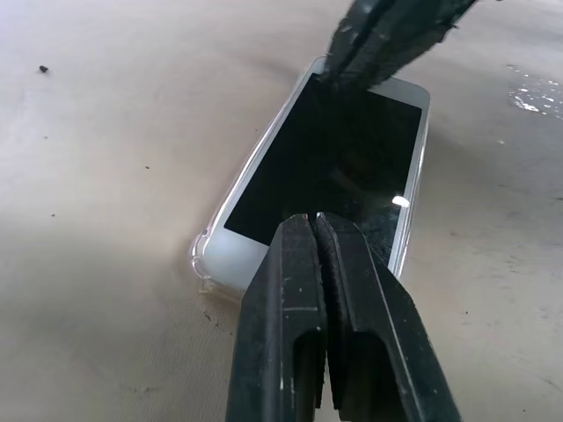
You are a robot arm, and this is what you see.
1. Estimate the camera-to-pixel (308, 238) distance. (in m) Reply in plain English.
It's roughly 0.081 metres from the lens.
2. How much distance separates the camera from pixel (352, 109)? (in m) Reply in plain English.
0.146 metres.
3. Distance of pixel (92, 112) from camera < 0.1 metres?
No.
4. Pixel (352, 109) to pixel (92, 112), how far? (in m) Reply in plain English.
About 0.104 metres.
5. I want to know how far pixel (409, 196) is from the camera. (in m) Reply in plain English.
Pixel (409, 196) sits about 0.128 metres away.
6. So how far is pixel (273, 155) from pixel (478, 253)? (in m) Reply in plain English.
Around 0.080 metres.
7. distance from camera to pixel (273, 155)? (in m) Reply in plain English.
It's 0.130 metres away.
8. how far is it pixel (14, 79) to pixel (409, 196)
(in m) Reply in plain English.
Straight line: 0.161 metres.
